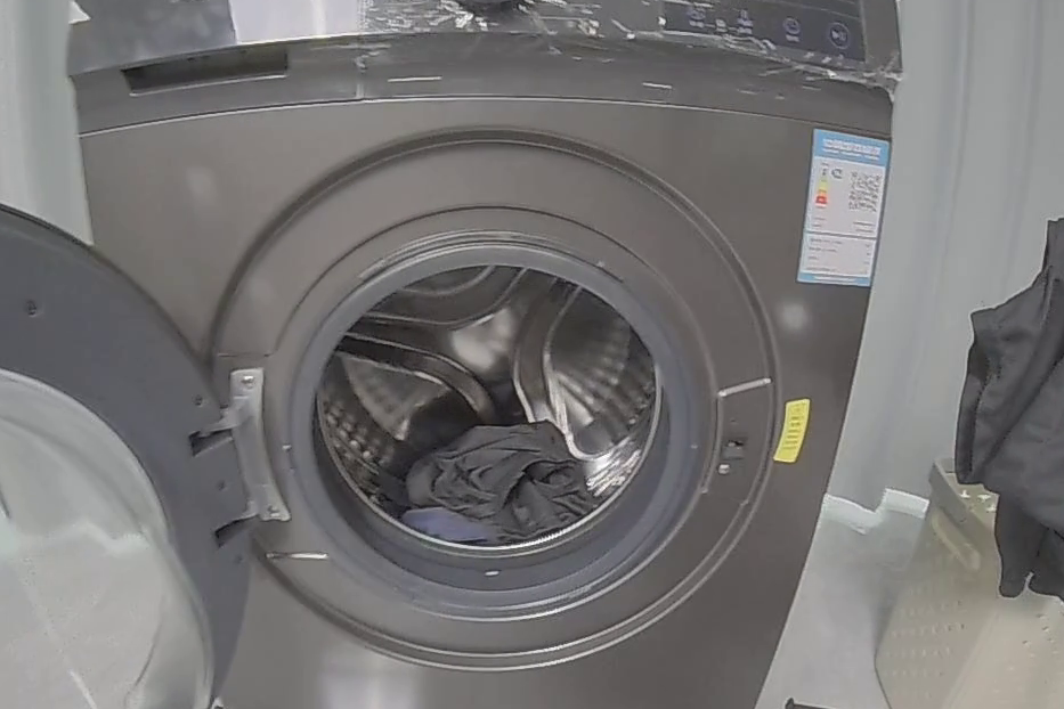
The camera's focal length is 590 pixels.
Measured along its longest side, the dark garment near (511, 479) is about 19 cm.
